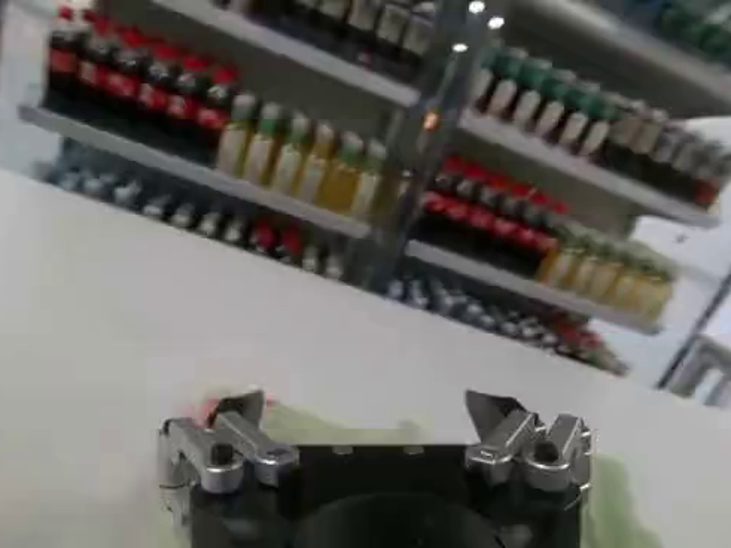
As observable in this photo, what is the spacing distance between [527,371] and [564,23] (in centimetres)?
111.5

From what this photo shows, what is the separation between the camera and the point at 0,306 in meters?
0.311

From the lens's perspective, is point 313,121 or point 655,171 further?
point 655,171

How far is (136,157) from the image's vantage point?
118.0cm

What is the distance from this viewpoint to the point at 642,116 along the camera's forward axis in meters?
1.394

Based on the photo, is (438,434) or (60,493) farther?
(438,434)

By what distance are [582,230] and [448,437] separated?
4.027 feet

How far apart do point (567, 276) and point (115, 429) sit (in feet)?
4.704

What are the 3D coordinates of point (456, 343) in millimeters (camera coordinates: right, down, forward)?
(105, 81, 580)

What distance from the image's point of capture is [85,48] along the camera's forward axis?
43.81 inches

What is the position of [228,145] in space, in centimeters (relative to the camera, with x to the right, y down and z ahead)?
(-34.5, -32.3, 122.0)

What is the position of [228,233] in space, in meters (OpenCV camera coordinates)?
(-0.366, -0.109, 1.295)

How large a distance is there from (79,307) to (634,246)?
155.3cm

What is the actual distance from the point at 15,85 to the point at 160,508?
143.2cm

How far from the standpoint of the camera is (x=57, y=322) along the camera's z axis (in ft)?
1.054

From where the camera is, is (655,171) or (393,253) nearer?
(393,253)

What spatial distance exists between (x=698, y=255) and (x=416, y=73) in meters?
1.730

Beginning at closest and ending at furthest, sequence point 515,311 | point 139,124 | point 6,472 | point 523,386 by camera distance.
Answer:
point 6,472
point 523,386
point 139,124
point 515,311

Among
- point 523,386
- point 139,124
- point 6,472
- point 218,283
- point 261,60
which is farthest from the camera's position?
point 261,60

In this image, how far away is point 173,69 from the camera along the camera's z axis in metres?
1.165

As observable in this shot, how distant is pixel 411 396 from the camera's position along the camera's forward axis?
16.63 inches

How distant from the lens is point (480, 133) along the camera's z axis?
4.259 ft

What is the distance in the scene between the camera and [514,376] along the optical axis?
1.835 ft
